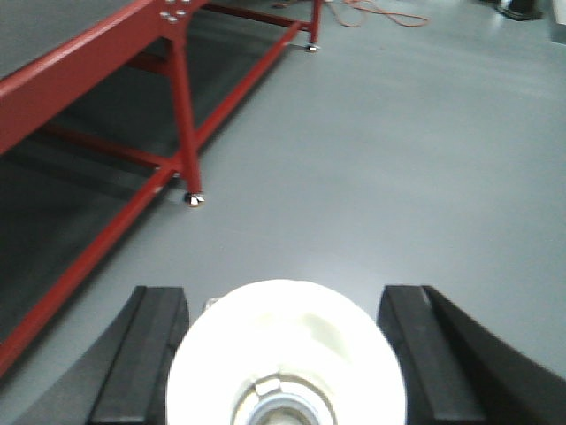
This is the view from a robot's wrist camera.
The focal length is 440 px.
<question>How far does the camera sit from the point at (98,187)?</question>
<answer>1.632 m, roughly.</answer>
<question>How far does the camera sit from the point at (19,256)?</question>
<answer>1.408 m, roughly.</answer>
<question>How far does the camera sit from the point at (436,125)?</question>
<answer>2.033 m, roughly.</answer>
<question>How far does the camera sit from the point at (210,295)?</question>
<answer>1.345 m, roughly.</answer>
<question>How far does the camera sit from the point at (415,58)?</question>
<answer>2.495 m, roughly.</answer>
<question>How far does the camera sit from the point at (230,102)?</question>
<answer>1.984 m, roughly.</answer>
